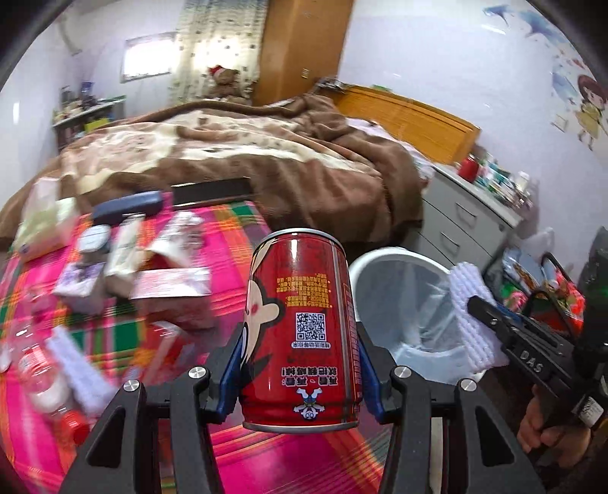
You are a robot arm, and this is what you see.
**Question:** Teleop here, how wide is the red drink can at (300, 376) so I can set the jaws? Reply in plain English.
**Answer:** Width-wise, the red drink can at (300, 376) comes in at 4.8 cm.

